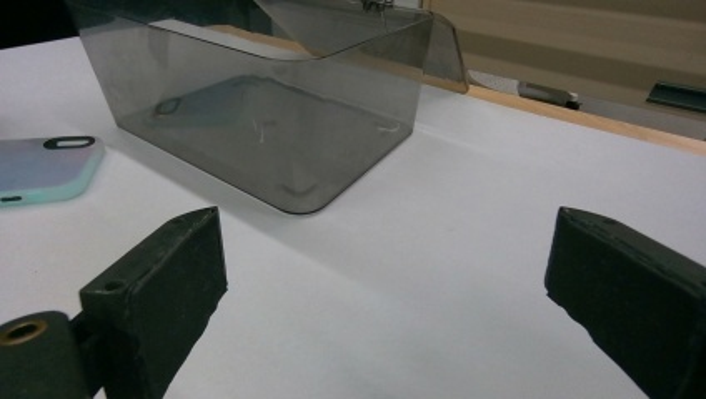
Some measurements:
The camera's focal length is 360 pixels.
Q: Point to the box, then give the depth in cm.
A: x=275, y=125, 20 centimetres
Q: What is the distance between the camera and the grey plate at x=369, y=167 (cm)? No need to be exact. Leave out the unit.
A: not in the image
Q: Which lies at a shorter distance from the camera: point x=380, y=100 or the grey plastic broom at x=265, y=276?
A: not visible
Q: How far from the camera would you say point x=377, y=132 is (cm)? No need to be exact. Leave out the unit.
A: 26
